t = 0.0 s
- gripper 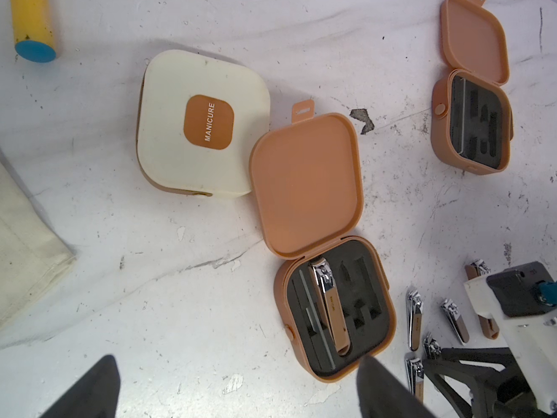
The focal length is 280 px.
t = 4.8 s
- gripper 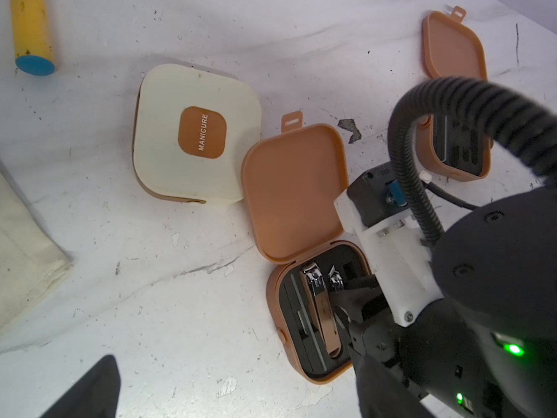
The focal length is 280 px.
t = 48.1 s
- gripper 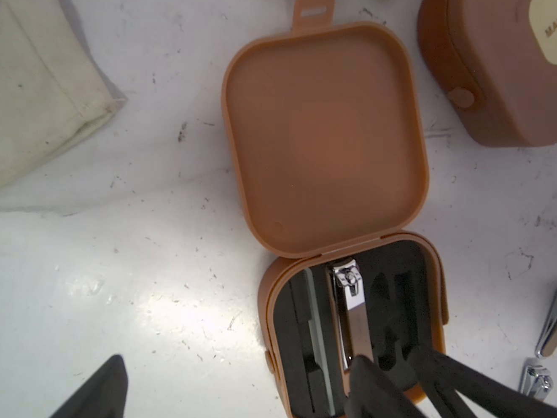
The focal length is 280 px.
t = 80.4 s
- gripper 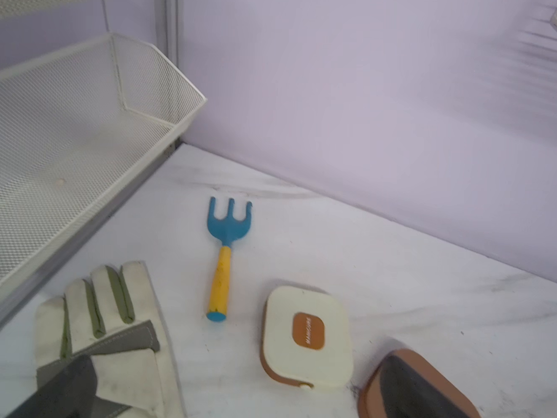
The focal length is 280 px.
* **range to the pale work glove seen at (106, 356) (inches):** 11.3
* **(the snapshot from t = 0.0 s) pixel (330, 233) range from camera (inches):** 10.8
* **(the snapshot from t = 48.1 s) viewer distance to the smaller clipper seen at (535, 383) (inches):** 9.3
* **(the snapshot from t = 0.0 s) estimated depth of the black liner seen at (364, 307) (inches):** 11.4
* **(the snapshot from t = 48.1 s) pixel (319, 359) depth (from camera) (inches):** 6.8
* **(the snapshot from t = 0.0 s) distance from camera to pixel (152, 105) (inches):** 8.3
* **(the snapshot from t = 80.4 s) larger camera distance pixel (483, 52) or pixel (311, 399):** pixel (483, 52)
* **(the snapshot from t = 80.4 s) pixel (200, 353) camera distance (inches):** 12.9
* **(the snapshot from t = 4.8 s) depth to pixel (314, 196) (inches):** 10.9
